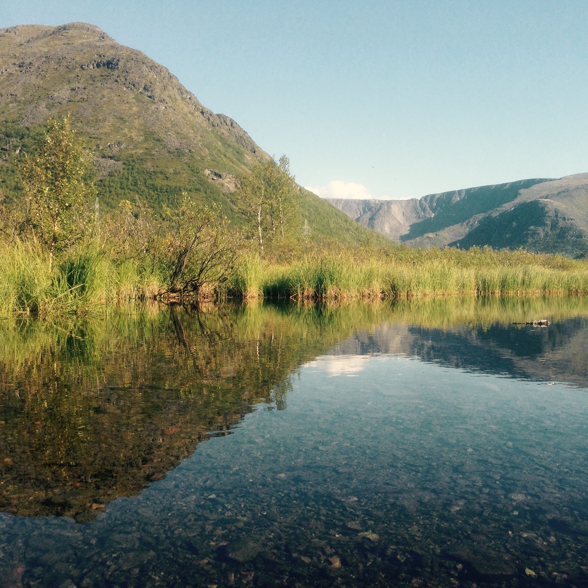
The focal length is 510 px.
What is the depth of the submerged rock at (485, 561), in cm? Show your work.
Opposite edges: (448, 547), (515, 573)
Real size ≈ 38.7 cm
Size in the image = sqrt((515 - 448)^2 + (573 - 547)^2) = 72 px
Distance from the camera = focal length * real size / size in the image = 510 * 38.7 / 72 = 274.1 cm
